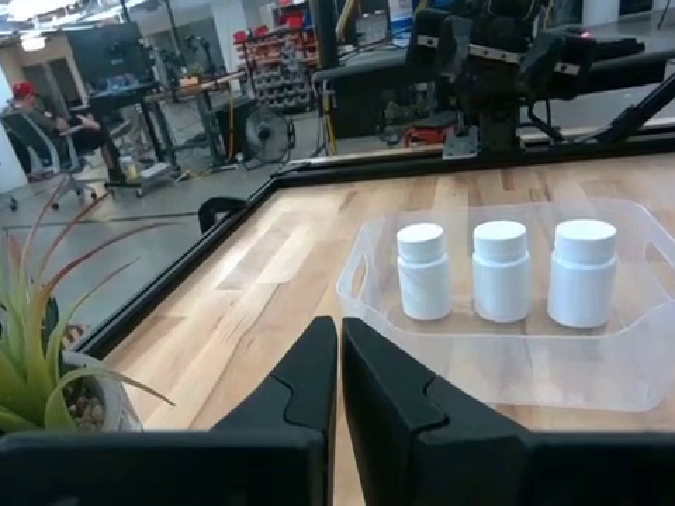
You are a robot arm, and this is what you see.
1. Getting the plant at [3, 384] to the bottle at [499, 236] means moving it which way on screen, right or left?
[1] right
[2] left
1
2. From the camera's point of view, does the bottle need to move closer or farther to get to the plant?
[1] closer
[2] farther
1
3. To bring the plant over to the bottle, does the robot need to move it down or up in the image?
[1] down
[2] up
2
